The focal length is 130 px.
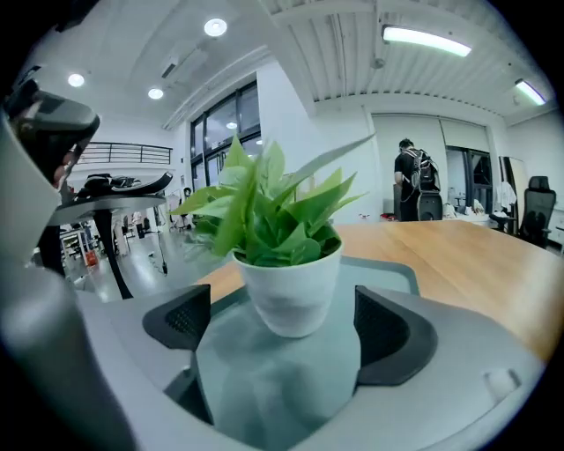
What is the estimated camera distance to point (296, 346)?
0.11 m

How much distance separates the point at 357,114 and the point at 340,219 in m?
2.19

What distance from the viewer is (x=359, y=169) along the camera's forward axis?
223.1cm

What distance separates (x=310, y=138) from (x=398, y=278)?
2.97 meters

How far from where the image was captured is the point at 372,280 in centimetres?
19.3

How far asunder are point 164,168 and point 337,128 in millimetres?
6372

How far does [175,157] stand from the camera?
4.47 meters

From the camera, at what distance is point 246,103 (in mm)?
3113

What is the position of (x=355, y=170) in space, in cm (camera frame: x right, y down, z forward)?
(141.8, -101.9, 226.5)

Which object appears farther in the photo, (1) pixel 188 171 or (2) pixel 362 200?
(1) pixel 188 171

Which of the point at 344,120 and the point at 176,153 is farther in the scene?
the point at 176,153

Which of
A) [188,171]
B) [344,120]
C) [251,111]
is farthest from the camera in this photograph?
[188,171]

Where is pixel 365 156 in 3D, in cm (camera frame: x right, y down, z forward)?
(159.4, -128.3, 213.7)

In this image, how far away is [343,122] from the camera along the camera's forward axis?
214.4 centimetres

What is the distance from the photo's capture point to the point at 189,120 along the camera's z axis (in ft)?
13.11

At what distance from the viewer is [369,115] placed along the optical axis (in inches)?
74.80

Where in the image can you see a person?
(405, 165)

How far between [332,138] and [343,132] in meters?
0.25

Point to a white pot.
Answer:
(292, 287)
